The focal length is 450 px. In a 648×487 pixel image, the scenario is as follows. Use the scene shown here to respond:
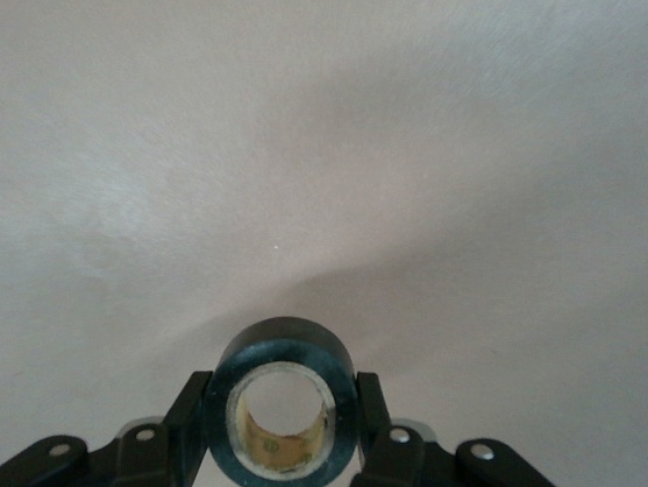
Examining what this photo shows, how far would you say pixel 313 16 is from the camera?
172mm

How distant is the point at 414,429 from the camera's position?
12.3 centimetres

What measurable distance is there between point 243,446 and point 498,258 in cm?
12.7

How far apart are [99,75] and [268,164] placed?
7.5 cm

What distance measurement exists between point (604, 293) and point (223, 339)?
0.168 meters

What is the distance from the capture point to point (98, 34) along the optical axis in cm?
17.3

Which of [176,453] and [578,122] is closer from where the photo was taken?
[176,453]

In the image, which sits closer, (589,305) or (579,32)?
(579,32)

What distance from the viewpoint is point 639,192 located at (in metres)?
0.188

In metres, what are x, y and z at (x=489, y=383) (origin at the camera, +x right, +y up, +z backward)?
(0.075, -0.064, -0.207)

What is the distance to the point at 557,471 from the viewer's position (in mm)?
217

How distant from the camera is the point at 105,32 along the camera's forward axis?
0.566 ft

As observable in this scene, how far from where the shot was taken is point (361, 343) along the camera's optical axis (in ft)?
0.662

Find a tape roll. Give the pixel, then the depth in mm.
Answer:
(284, 406), 208 mm

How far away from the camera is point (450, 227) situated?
0.191 m

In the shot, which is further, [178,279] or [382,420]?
[178,279]

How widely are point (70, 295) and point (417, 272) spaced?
152 mm

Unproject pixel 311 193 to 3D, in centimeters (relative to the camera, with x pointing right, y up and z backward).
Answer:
(-0.5, 2.0, -18.7)
